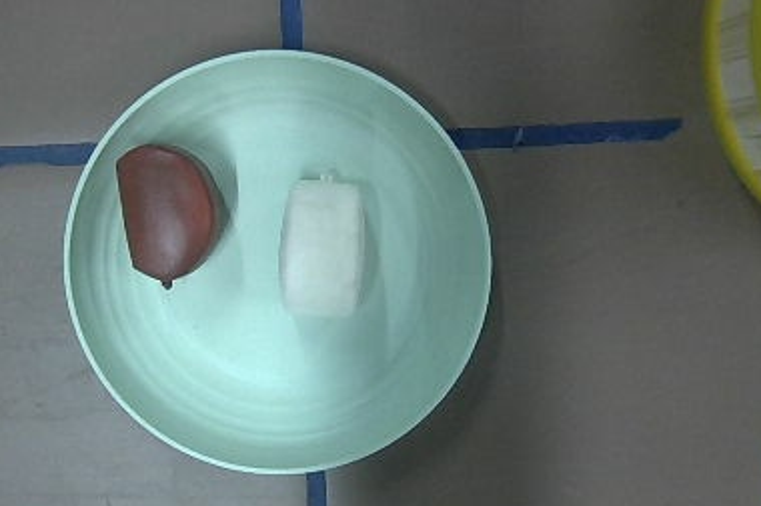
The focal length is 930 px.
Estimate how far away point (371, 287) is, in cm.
46.0
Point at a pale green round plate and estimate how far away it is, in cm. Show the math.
Pixel: (259, 389)
Endpoints: (65, 262), (489, 262)
Size in the image = 489 − 65 = 424 px
Physical size ≈ 19.9 cm
Depth = focal length × physical size ÷ size in the image = 930 × 19.9 ÷ 424 = 43.6 cm
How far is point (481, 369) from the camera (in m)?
0.47
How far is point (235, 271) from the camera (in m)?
0.46
